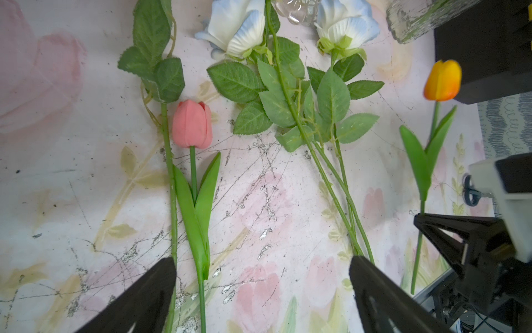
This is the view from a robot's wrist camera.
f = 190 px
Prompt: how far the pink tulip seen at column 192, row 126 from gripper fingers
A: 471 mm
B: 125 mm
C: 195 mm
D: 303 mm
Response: B

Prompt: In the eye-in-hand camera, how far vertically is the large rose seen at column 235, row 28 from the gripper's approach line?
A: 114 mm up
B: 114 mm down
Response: A

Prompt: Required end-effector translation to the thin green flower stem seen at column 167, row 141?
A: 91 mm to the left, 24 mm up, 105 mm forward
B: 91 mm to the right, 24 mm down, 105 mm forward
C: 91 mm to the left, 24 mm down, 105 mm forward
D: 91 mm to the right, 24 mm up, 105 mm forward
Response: A

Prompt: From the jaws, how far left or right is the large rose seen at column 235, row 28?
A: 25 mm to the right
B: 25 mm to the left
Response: B

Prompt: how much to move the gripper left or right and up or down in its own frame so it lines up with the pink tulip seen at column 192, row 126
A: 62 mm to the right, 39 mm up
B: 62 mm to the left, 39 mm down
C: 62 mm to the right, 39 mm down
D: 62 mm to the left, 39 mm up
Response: D

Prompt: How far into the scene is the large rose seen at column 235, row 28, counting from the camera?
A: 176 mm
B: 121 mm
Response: A

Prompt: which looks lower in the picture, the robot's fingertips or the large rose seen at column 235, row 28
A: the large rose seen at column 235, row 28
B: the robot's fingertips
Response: B

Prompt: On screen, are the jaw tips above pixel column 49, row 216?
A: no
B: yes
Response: A

